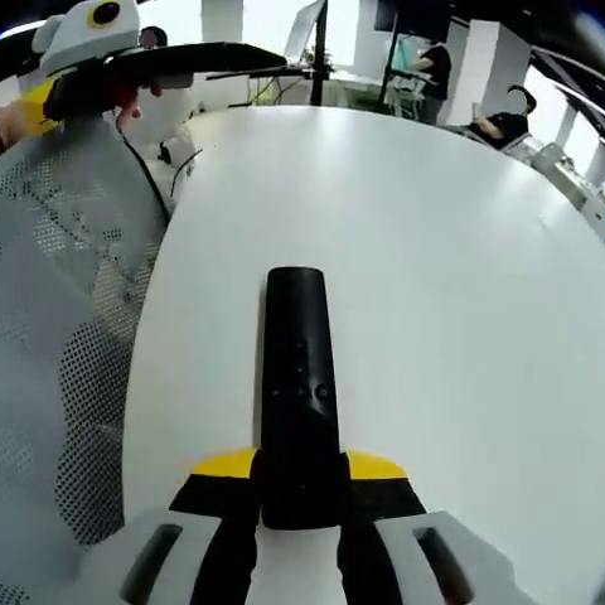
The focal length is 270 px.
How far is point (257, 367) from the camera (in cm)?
15.3
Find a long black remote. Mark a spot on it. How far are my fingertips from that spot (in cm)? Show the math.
Where the fingertips would meet: at (319, 430), depth ≈ 12.8 cm
Long black remote: at (301, 465), depth ≈ 10.5 cm
Ahead = object depth − fingertip depth = 10.5 − 12.8 = -2.3 cm
Right of the fingertips ≈ -0.9 cm
Down from the fingertips ≈ 0.8 cm
Straight-line distance = √(ahead² + right² + down²) = √((-2.3)² + (-0.9)² + 0.8²) = 2.6 cm
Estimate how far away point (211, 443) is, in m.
0.13
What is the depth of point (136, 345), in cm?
15.5
